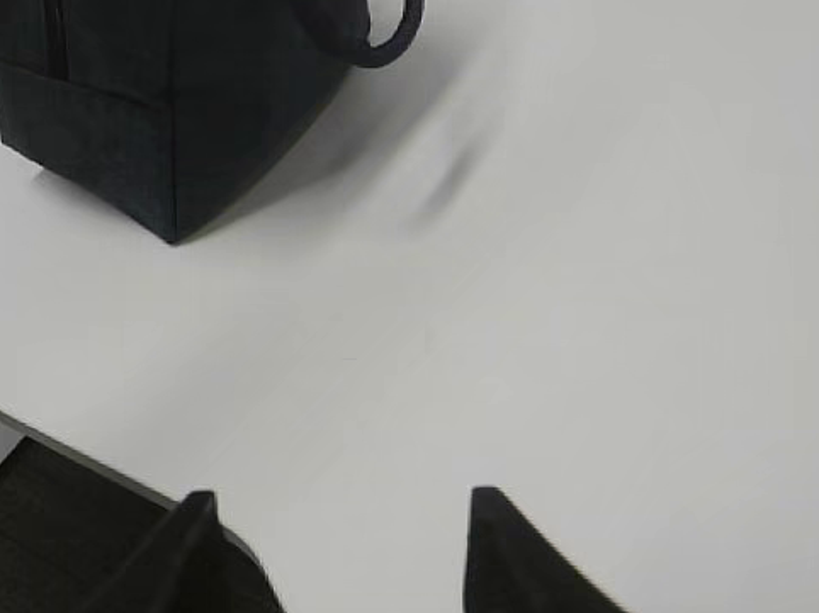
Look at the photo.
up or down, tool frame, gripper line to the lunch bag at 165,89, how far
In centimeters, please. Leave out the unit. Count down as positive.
-3.3

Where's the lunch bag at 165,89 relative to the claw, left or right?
left

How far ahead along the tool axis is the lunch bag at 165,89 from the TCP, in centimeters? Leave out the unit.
30.1

